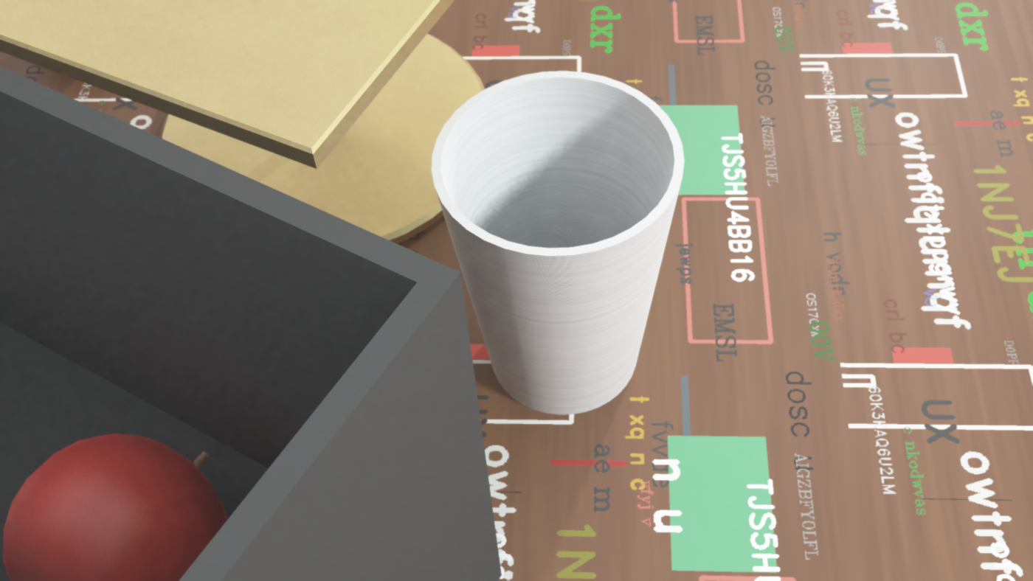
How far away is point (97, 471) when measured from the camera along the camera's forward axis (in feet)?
1.28

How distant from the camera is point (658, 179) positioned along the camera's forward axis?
0.43 m

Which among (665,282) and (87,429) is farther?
(665,282)

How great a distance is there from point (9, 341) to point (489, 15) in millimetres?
269

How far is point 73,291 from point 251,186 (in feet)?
0.48

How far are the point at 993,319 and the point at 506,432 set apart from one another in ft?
0.64

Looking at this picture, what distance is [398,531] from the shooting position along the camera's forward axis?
1.110 ft

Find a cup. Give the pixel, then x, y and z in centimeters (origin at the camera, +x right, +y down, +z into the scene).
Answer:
[553,195], at (1.4, -3.5, 47.1)

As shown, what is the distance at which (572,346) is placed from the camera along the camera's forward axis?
43.5 cm

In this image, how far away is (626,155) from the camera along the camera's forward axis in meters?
0.45

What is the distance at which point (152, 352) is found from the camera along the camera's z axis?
445 mm

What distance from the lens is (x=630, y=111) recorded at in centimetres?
43.1

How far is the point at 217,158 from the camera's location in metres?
0.56

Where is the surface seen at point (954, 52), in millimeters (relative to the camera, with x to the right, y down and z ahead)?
(203, -110, 589)

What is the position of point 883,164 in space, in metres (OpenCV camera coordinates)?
(0.158, -0.055, 0.550)

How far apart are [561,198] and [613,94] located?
0.180 feet

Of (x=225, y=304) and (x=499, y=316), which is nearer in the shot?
(x=225, y=304)

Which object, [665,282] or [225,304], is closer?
[225,304]
